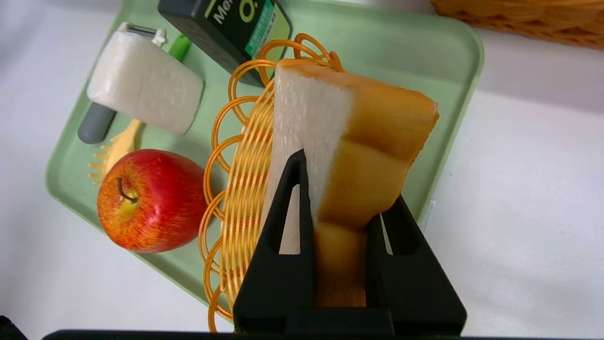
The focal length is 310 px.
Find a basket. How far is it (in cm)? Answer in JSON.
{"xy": [565, 21], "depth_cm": 18.1}
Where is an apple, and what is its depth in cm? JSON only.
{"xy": [152, 206], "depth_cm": 20.4}
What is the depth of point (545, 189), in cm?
19.4
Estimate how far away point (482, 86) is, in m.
0.222
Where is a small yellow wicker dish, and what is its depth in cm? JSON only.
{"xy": [248, 173], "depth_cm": 20.9}
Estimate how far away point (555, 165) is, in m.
0.195
